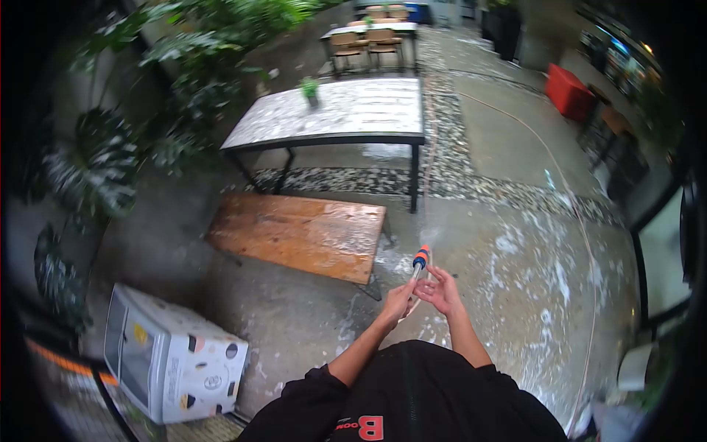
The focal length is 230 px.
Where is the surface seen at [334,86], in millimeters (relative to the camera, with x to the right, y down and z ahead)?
(-121, -940, 1252)

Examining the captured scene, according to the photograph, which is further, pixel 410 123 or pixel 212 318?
pixel 212 318

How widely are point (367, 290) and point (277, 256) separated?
20.98 inches

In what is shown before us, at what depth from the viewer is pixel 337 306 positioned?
1373mm

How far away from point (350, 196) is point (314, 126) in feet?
2.486

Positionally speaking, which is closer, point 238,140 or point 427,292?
point 427,292

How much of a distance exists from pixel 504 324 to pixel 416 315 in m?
0.590

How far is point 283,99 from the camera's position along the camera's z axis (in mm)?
1338

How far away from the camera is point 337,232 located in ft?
3.545

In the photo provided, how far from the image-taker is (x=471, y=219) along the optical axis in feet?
4.790

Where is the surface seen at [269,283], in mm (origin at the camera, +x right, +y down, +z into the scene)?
(-605, 387, 1550)

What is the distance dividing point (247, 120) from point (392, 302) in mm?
1517

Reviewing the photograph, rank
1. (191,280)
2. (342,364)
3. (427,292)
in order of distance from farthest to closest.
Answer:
(191,280) → (427,292) → (342,364)

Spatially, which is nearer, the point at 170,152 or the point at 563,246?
the point at 170,152

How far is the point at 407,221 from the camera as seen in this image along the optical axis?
151.5 cm

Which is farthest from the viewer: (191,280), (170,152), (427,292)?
(191,280)

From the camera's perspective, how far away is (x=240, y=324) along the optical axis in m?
1.417

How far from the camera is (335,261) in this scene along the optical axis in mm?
988

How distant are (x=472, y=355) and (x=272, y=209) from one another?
3.928ft

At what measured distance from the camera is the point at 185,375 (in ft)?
2.404

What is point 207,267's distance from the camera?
1.578m

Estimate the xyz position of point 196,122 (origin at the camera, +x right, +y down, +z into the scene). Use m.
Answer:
(-1.007, -0.701, 1.072)

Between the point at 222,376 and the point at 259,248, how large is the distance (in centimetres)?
85.8
